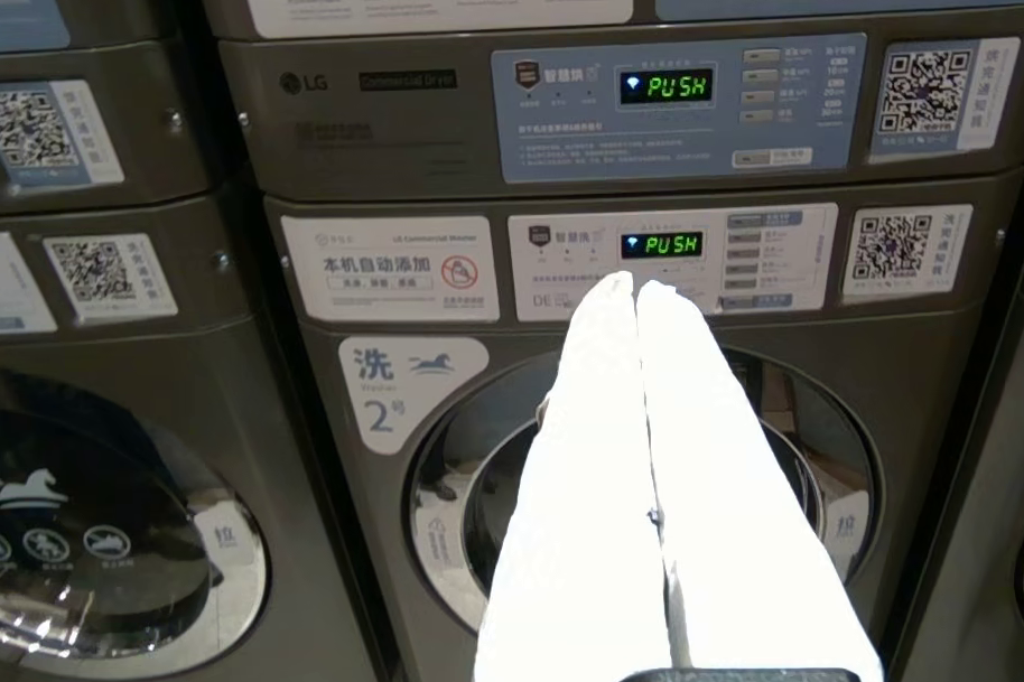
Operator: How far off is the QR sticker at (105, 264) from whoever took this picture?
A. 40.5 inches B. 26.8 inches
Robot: B
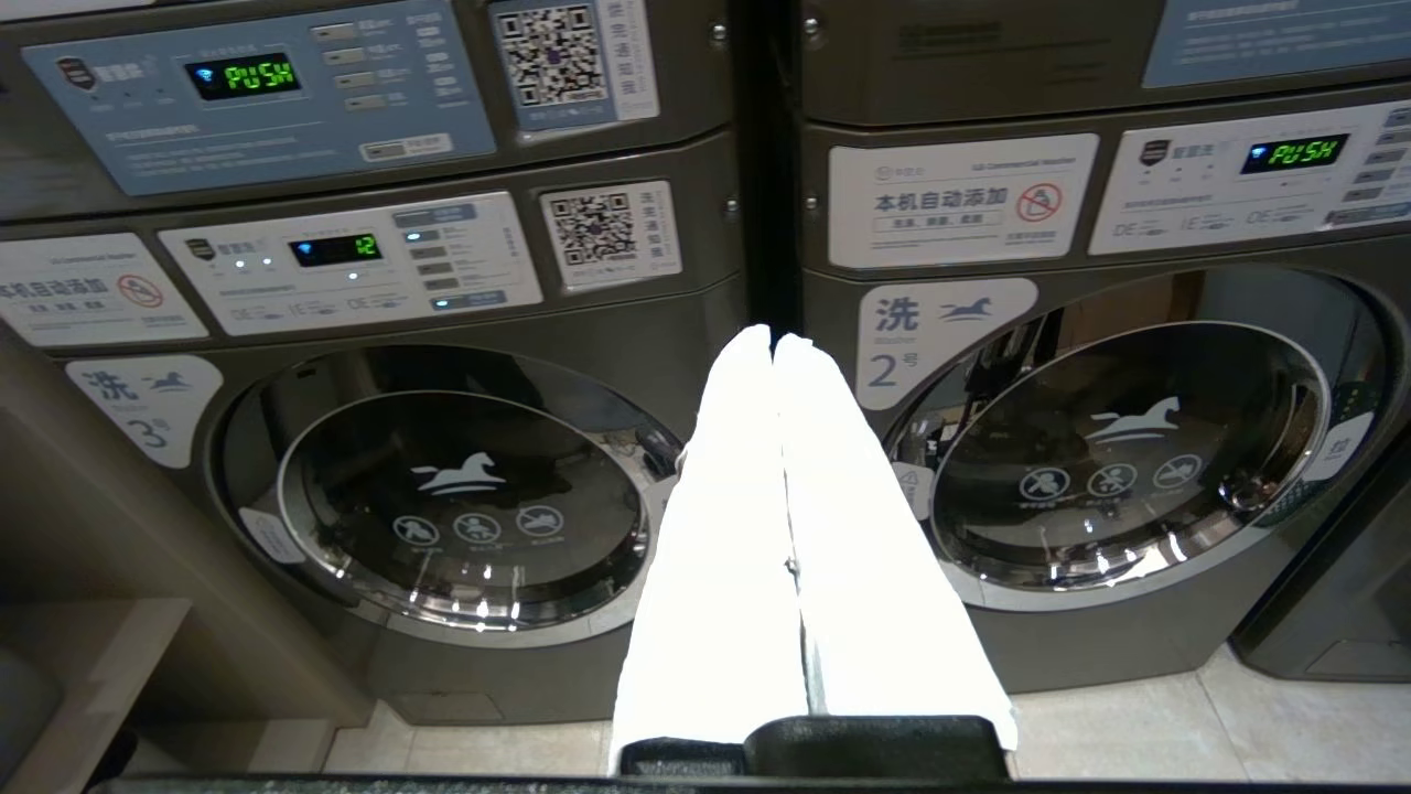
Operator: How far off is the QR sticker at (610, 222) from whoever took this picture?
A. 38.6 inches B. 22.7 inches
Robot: B
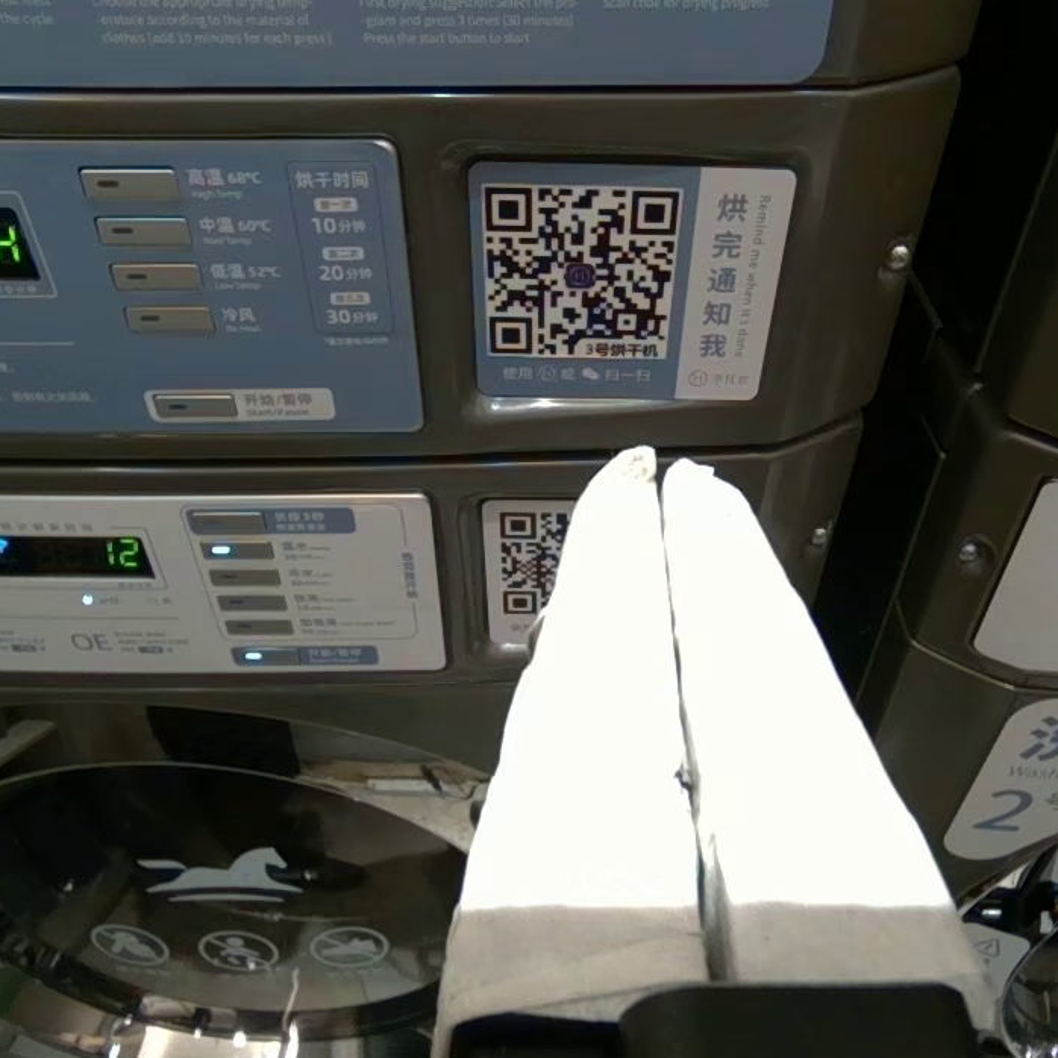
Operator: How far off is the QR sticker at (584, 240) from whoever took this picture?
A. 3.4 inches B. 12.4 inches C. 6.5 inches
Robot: B
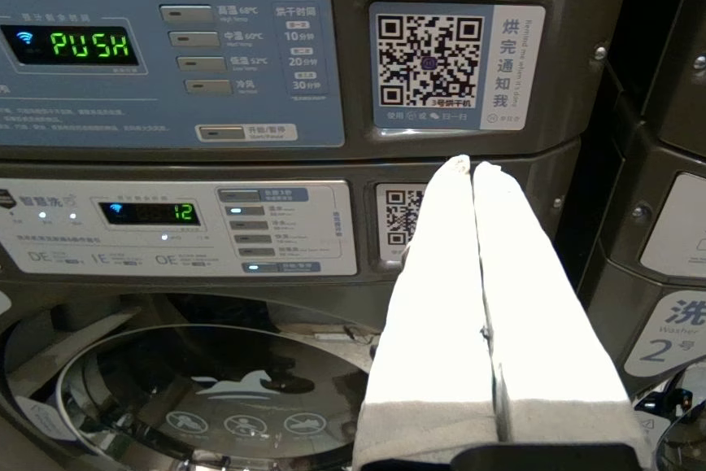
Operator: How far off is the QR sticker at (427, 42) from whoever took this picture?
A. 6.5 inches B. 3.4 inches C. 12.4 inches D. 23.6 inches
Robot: C
